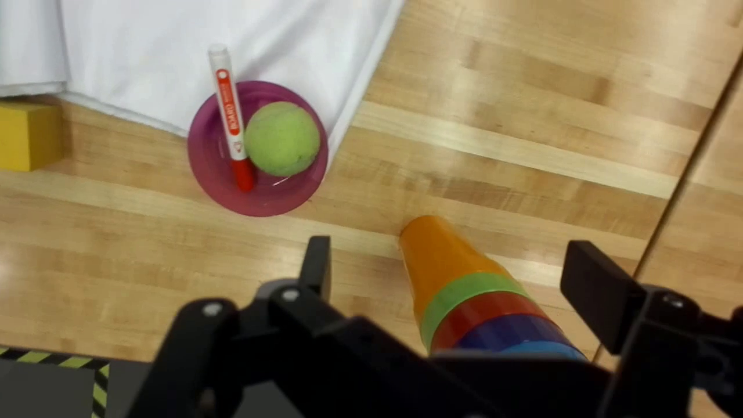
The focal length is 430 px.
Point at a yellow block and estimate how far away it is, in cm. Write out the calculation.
Location: (31, 137)
Edge pixels: (33, 102), (33, 170)
Size in pixels = 170 - 102 = 68 px
Real size: about 5.7 cm
Distance = focal length * real size / size in pixels = 430 * 5.7 / 68 = 36.0 cm
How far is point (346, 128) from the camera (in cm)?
41.1
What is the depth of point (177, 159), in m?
0.406
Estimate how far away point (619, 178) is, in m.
0.463
